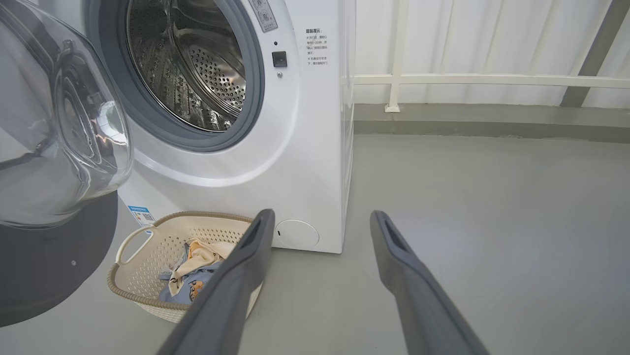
### Looking at this photo, would you say the basket at (122,286) is nearer to the camera than the spot at pixel (470,66)?
yes

### What's the distance from my viewpoint to the spot at pixel (446,176)? Tell me briefly.
Close to 81.9 centimeters.

### For the spot at pixel (421,47) and the spot at pixel (329,232), whose distance to the camera is larger? Tell me briefly.
The spot at pixel (421,47), I'd say.

### how far away is the white railing at (492,79) from the camera in this shot
Tell me briefly.
Looks like 100.9 centimeters.

### Roughly how much farther back than the spot at pixel (253,63) is the spot at pixel (511,57)? Tell me briefly.
Just about 61.6 centimeters.

### Say the depth of the spot at pixel (93,37). Answer in a sentence.
The depth is 38.1 centimeters.

### Estimate, in the real 3D scene, the distance from the white railing at (492,79) to the basket at (122,286). Tell me briefly.
About 139.6 centimeters.

